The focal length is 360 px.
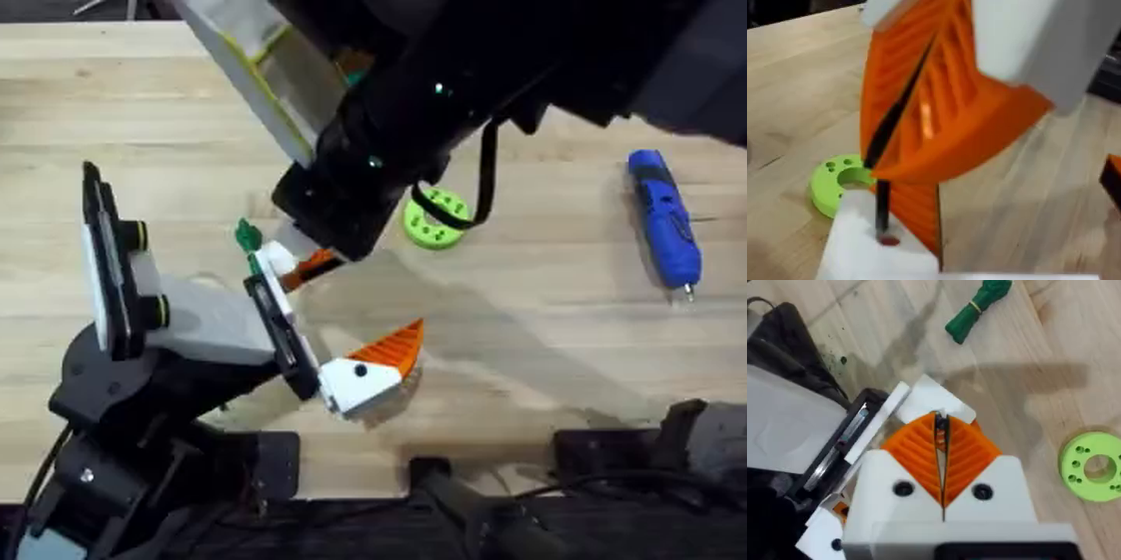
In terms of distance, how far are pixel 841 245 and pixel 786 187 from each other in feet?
0.980

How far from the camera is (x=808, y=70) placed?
0.583 meters

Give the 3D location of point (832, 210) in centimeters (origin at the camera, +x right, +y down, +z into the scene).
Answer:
(-9.4, 6.5, 33.4)

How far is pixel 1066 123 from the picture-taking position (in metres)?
0.604

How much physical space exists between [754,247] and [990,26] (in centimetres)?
29.0

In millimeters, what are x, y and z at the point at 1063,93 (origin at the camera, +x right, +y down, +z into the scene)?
(41, -15, 114)

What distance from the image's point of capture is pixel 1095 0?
104mm

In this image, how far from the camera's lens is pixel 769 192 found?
0.359 m

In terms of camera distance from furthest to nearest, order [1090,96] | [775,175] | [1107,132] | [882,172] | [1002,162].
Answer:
[1090,96] → [1107,132] → [1002,162] → [775,175] → [882,172]

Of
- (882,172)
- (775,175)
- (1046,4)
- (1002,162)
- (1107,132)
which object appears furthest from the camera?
(1107,132)

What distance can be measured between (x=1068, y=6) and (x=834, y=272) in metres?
0.092

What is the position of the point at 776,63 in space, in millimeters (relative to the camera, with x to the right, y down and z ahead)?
(-251, -121, 581)

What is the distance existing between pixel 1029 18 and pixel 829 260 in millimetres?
82

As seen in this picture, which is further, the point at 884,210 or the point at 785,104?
the point at 785,104

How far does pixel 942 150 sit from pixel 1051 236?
30.8 cm

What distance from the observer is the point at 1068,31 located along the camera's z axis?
0.335ft

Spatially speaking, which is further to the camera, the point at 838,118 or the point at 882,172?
the point at 838,118

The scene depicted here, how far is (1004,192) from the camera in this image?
0.427m

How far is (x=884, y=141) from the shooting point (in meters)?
0.143

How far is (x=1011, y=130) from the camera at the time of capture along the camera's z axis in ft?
0.392

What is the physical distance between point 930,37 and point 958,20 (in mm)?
19

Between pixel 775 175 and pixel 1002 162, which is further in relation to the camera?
pixel 1002 162

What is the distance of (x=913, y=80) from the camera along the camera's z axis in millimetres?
141
